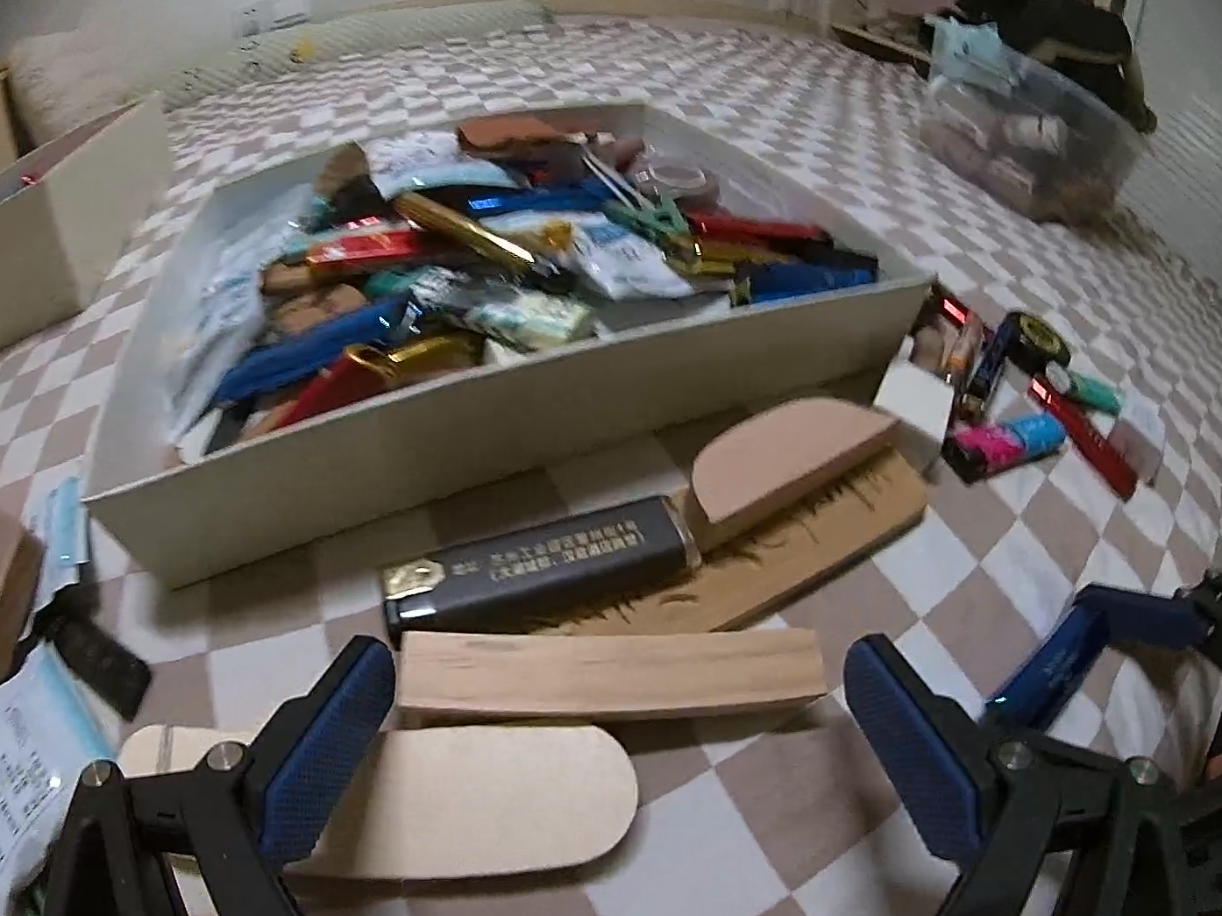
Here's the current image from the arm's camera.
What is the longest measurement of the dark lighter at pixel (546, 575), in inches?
Around 3.1 in
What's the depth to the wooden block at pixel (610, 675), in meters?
Around 0.111 m
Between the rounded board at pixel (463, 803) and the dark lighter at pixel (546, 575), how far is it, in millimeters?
Around 57 mm
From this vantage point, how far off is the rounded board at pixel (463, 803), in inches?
Around 3.7 in
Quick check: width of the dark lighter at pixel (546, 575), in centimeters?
Around 2.3 cm
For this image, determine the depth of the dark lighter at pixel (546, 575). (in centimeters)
Around 12.7 cm
